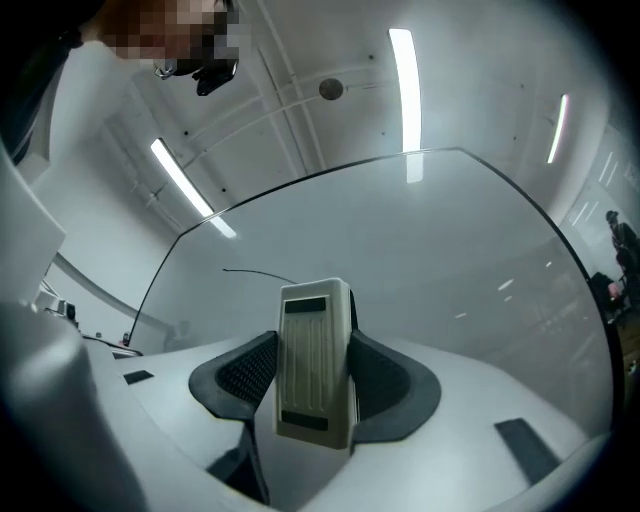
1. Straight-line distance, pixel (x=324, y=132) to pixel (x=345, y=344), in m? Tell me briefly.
The straight-line distance between pixel (x=324, y=132) and pixel (x=345, y=344) is 2.347 metres.
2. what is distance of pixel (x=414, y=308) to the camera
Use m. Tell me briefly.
Pixel (x=414, y=308) appears at a camera distance of 0.151 metres.
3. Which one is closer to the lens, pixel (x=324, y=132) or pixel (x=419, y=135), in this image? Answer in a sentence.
Between pixel (x=324, y=132) and pixel (x=419, y=135), the lens is nearest to pixel (x=419, y=135).
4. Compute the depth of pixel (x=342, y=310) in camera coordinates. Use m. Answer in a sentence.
The estimated depth of pixel (x=342, y=310) from the camera is 0.089 metres.
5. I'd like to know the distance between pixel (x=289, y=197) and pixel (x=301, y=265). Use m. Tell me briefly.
Pixel (x=289, y=197) and pixel (x=301, y=265) sit about 0.250 metres from each other.
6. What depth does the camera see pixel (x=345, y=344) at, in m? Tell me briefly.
The photo places pixel (x=345, y=344) at a depth of 0.086 metres.
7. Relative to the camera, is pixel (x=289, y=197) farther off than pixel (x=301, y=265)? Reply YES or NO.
YES
